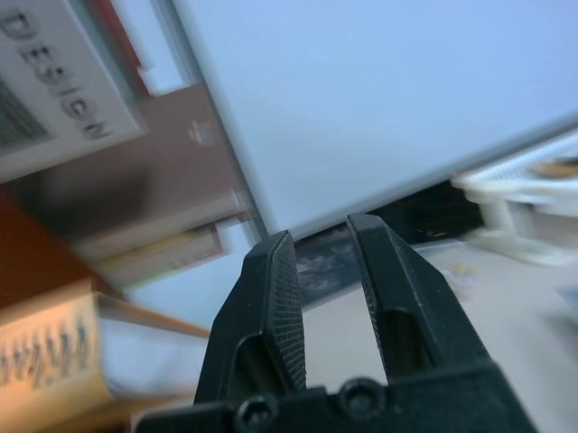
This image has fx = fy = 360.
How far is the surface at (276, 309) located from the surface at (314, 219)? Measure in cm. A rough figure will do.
72 cm
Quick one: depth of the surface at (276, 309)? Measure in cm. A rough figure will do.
7 cm
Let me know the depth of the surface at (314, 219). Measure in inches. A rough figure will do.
31 in
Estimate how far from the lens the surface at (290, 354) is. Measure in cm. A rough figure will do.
8 cm
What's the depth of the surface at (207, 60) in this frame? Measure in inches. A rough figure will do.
26 in
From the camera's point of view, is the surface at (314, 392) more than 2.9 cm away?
yes
